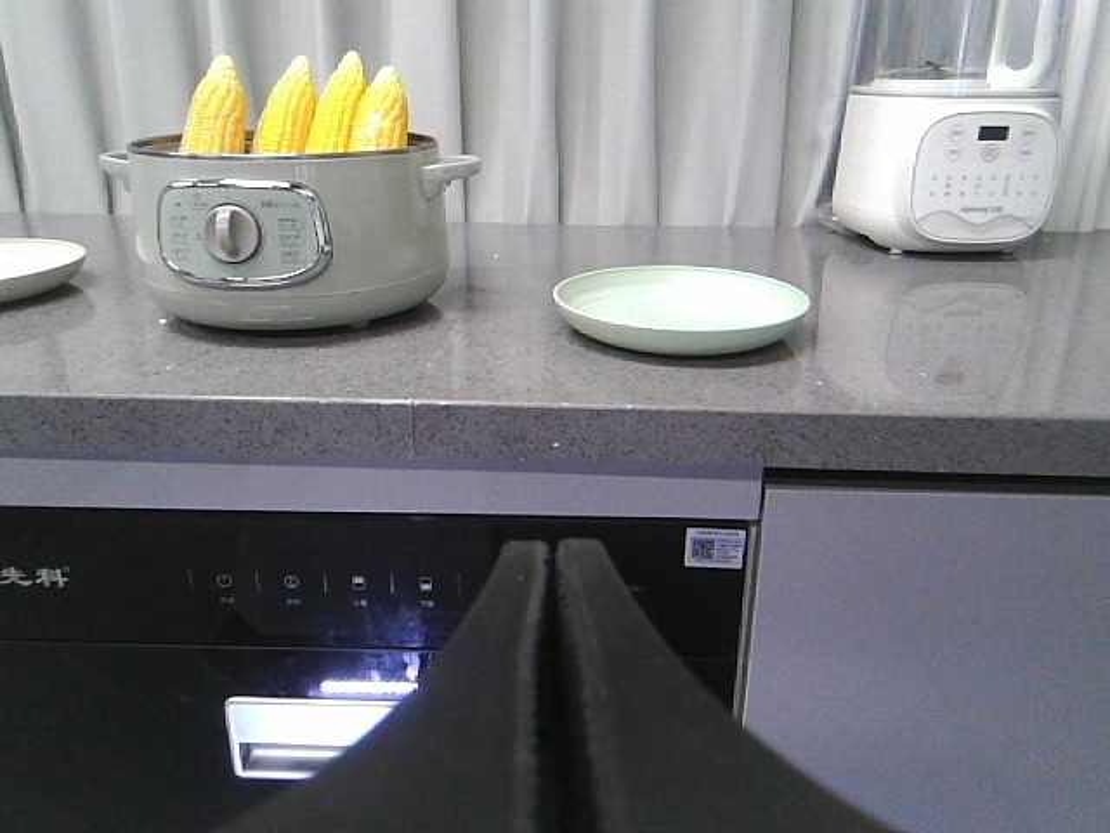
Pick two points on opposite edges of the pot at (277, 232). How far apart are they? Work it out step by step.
Actual span ~ 22.8 cm
Edge pixels: (136, 233), (445, 231)
Span in pixels = sqrt((445 - 136)**2 + (233 - 231)**2) = 309 px
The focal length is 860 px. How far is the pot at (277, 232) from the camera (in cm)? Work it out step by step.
Distance = focal length * actual span / span in pixels = 860 * 22.8 / 309 = 63.5 cm
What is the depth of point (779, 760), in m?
0.070
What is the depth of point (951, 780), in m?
0.641
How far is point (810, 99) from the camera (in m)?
1.078
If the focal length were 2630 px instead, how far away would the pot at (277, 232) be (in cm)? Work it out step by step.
Distance = focal length * actual span / span in pixels = 2630 * 22.8 / 309 = 194.1 cm
